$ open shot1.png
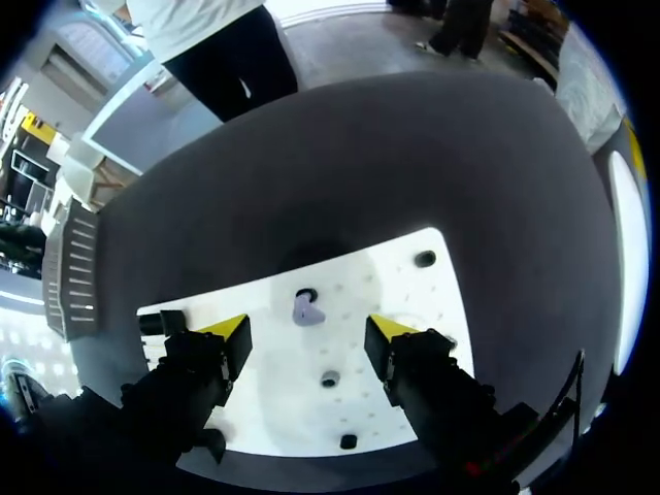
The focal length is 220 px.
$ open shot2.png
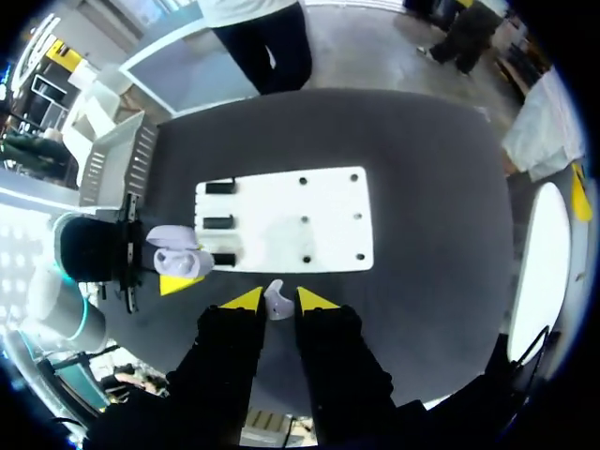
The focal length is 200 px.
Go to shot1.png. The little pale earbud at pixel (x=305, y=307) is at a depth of 111mm.
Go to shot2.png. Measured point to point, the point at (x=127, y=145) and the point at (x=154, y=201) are 257mm apart.
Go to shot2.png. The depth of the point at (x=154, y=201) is 369mm.
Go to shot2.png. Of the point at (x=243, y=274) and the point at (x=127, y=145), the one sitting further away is the point at (x=127, y=145).
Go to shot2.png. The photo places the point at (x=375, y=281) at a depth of 272mm.
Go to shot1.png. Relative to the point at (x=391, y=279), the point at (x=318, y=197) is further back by 30mm.
